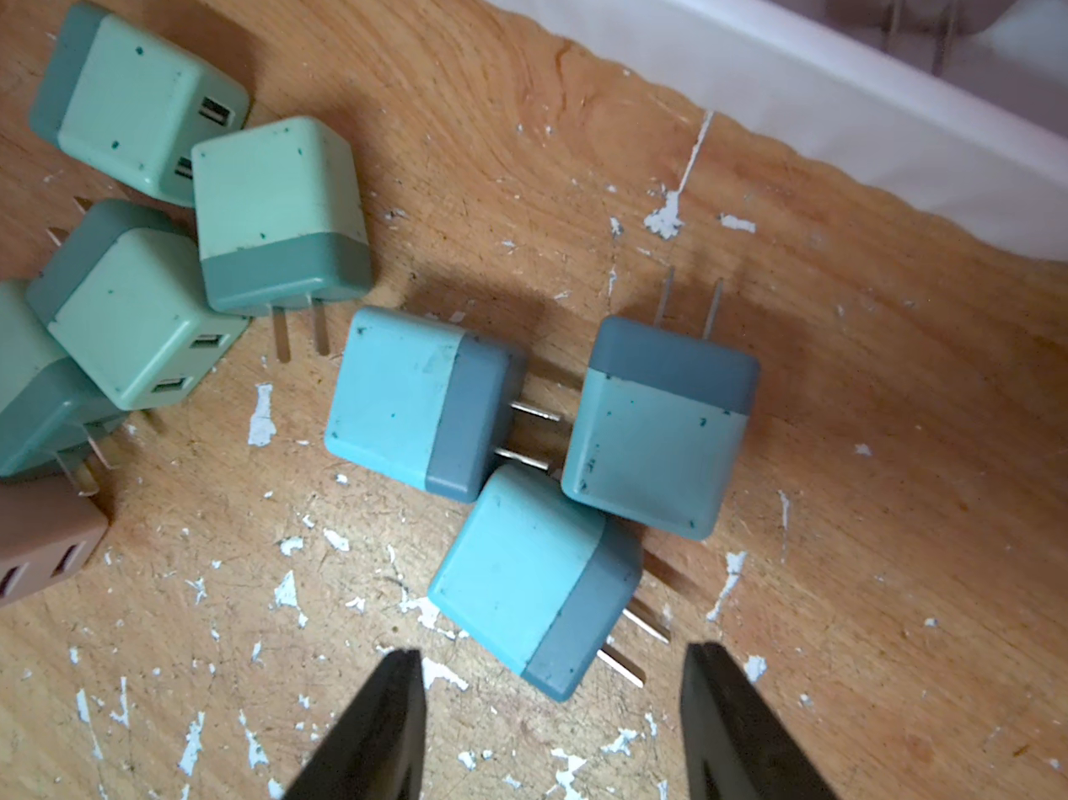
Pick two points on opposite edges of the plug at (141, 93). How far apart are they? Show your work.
True size ≈ 4.0 cm
Endpoints: (101, 170), (168, 42)
Size in pixels = √((168 - 101)² + (170 - 42)²) = 144 px
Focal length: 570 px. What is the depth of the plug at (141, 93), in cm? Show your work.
Distance from the camera = focal length × true size / size in pixels = 570 × 4.0 / 144 = 15.8 cm
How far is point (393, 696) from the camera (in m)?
0.085
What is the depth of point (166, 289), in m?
0.162
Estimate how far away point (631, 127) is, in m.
0.168
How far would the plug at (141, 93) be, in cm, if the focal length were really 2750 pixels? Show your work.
Distance from the camera = focal length × true size / size in pixels = 2750 × 4.0 / 144 = 76.4 cm
